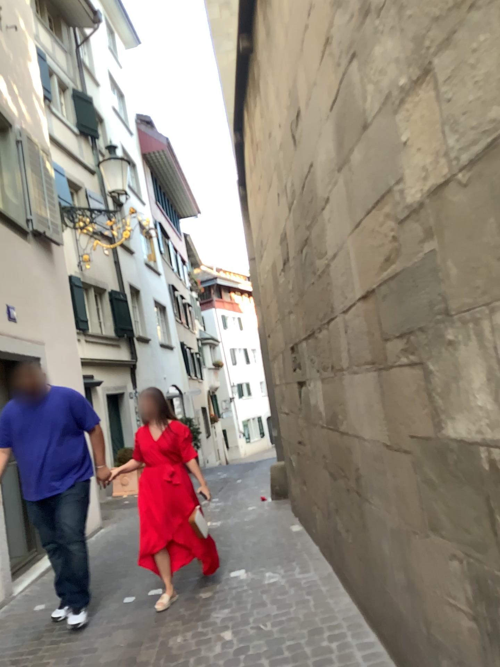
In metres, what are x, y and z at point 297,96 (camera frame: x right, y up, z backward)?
(0.27, 1.30, -3.10)

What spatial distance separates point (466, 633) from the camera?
1633 millimetres

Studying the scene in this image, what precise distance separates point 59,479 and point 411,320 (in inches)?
118

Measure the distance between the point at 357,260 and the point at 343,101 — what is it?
2.06 ft

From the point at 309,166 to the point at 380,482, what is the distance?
1.65 m

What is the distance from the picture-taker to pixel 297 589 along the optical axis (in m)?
3.56

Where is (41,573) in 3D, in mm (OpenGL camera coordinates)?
(-1796, -2140, -4762)

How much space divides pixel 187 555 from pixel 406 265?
3.18 m

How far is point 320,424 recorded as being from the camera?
3.62 m

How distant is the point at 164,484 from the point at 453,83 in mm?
3466

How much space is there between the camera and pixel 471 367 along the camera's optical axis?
1.44m

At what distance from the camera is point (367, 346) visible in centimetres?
230

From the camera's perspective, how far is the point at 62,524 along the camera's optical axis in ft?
12.6

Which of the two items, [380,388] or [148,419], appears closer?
[380,388]

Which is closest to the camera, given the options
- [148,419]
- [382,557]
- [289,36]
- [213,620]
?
[382,557]

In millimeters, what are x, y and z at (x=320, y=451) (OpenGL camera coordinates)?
(486, -844, -3727)

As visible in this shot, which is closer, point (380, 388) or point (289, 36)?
point (380, 388)

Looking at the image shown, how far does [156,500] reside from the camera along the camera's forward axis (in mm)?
4102

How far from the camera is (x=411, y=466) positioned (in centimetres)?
194

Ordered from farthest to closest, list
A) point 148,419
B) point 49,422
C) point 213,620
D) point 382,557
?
point 148,419 > point 49,422 > point 213,620 > point 382,557

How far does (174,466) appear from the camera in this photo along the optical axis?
4.15m

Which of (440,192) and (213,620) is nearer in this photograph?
(440,192)

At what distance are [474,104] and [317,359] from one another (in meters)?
2.25
